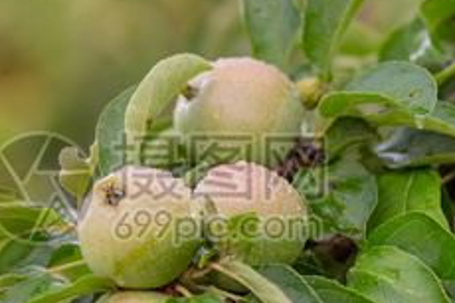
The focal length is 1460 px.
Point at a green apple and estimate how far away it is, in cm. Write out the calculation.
Pixel: (240, 113)
Endpoints: (175, 117), (305, 109)
Size in the image = √((305 − 175)² + (117 − 109)²) = 130 px
Real size ≈ 5.7 cm
Distance from the camera = focal length × real size ÷ size in the image = 1460 × 5.7 ÷ 130 = 64.0 cm
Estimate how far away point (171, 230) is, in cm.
55.4
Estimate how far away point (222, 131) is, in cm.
63.2
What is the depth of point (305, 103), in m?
0.667
